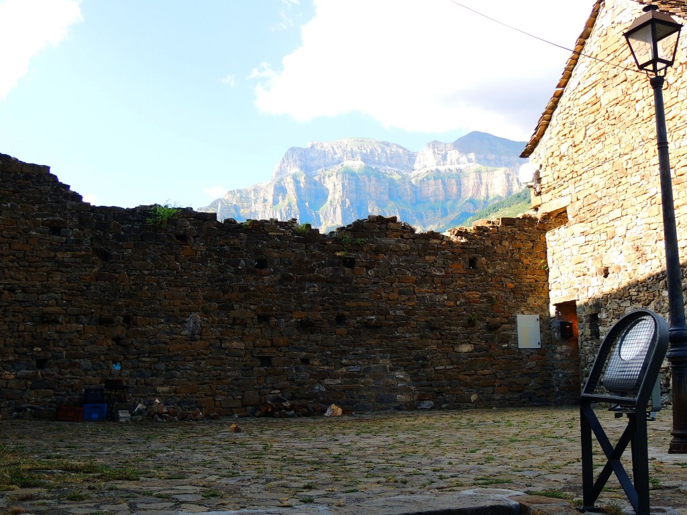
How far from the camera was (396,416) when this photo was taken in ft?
38.0

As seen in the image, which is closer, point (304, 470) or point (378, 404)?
point (304, 470)

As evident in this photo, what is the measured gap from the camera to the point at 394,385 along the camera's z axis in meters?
12.7

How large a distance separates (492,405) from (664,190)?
25.1 ft

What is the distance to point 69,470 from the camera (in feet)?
17.1

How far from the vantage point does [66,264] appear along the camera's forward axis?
11.1 m

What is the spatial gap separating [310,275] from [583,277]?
5397 mm

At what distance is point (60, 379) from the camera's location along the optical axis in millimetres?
10711

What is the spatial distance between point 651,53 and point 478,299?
299 inches

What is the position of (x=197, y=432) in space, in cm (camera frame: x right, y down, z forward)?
(-201, 240, 916)

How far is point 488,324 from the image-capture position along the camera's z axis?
13578 mm

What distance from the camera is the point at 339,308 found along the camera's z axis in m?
12.7

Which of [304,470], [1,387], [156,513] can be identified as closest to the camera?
[156,513]

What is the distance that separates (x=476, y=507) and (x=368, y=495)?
0.81 m

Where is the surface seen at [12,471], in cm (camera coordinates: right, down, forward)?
(-248, 160, 499)

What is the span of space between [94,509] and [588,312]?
11.2m

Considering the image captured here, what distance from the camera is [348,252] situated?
42.6ft

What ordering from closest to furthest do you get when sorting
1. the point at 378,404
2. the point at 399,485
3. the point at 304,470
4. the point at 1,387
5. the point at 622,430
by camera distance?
the point at 399,485
the point at 304,470
the point at 622,430
the point at 1,387
the point at 378,404

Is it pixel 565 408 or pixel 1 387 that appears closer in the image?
pixel 1 387

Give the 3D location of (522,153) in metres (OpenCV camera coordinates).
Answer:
(4.20, -2.45, 15.62)

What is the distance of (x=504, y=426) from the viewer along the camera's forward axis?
9328 millimetres

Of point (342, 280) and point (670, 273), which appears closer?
point (670, 273)

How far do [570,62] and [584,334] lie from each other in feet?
18.1
